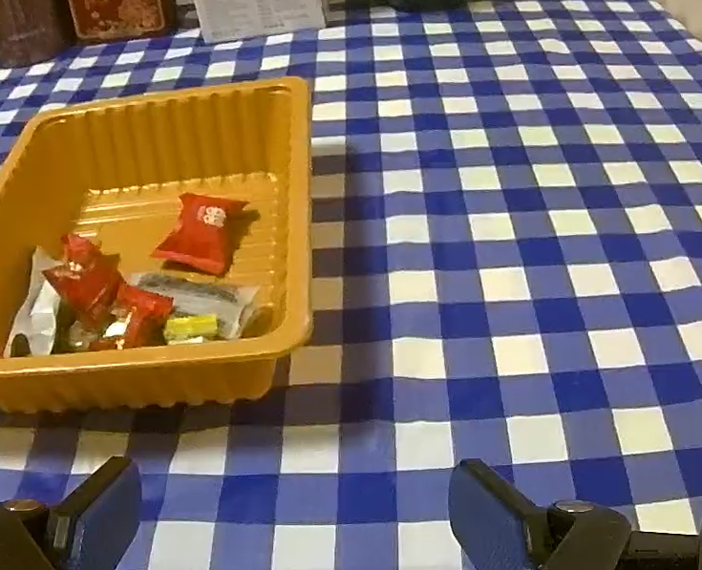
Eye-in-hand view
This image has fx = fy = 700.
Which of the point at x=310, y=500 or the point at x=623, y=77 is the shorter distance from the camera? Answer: Looks like the point at x=310, y=500.
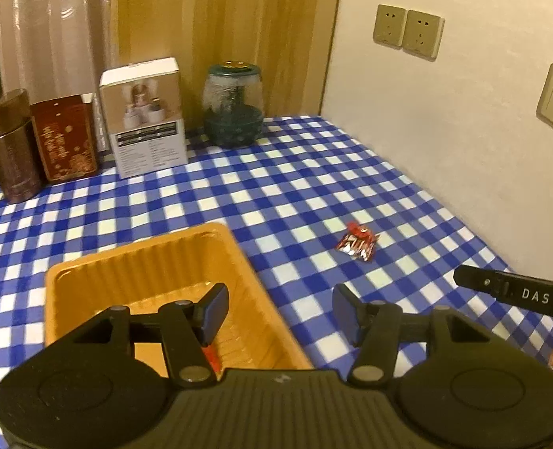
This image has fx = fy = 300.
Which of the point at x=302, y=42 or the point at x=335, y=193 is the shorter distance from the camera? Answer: Looks like the point at x=335, y=193.
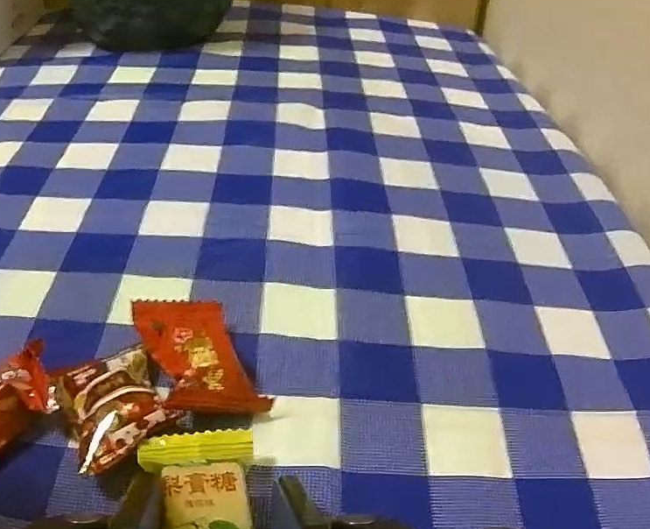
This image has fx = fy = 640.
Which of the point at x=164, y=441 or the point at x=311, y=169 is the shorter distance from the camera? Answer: Looks like the point at x=164, y=441.
